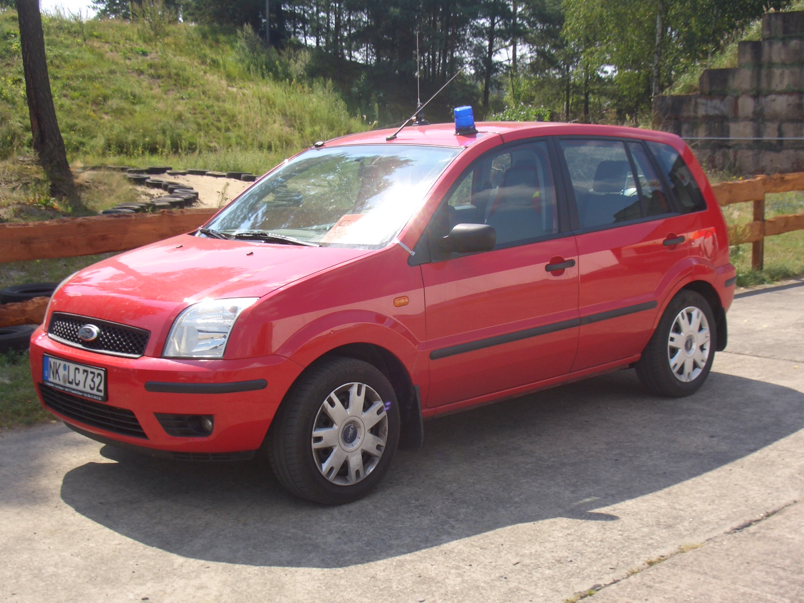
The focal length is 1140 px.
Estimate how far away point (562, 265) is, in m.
5.375
